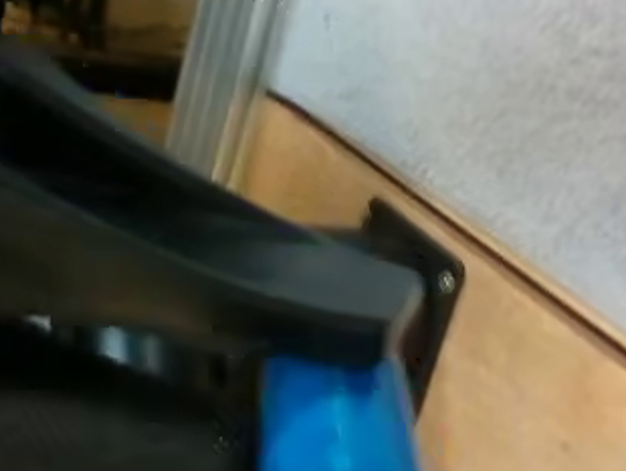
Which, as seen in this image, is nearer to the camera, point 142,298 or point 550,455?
point 142,298

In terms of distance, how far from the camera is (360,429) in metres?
0.127

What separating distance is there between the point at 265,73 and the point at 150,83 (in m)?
0.940

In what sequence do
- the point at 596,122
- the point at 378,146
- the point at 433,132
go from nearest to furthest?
the point at 596,122 → the point at 433,132 → the point at 378,146

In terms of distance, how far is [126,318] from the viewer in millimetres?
143

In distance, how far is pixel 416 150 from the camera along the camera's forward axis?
549 millimetres

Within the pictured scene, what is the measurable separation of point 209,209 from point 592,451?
1.045ft

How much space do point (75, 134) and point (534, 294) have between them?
0.337m

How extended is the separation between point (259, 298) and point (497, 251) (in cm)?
36.8

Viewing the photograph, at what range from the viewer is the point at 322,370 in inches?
5.53

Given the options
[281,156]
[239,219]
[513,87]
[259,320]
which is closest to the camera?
[259,320]

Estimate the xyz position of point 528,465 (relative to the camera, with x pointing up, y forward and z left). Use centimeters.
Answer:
(-8.9, 47.6, -8.3)

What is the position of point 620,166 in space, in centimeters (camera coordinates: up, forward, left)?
(2.4, 44.1, -11.0)

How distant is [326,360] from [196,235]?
2.5cm

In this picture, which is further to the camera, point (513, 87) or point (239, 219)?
point (513, 87)

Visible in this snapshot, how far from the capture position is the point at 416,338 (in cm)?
52.9

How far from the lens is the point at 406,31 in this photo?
0.562 meters

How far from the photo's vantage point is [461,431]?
0.512 meters

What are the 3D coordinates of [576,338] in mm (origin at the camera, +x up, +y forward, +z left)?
(-38, 456, -97)

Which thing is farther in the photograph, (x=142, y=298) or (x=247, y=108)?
(x=247, y=108)

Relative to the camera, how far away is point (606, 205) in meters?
0.446

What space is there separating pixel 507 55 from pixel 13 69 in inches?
14.12

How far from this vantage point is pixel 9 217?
13.8 centimetres
